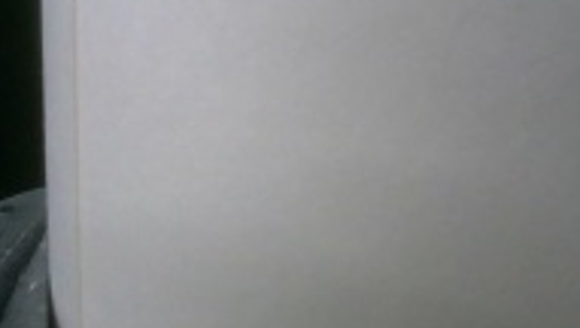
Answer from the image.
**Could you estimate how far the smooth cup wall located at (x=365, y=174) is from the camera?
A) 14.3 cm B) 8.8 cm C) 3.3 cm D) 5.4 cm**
D

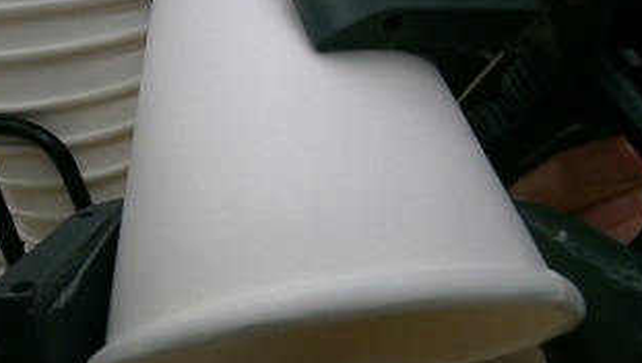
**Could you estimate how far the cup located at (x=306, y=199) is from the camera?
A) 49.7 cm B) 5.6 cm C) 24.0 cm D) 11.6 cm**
B

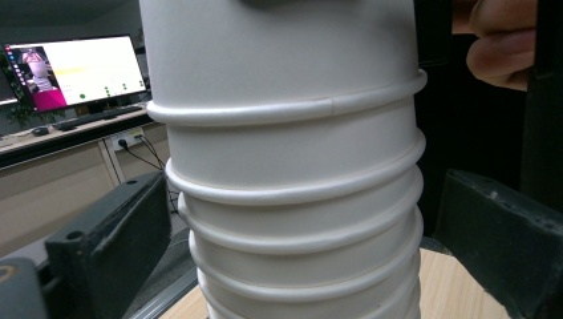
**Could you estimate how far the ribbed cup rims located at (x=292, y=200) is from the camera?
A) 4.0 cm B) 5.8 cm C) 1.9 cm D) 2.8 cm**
B

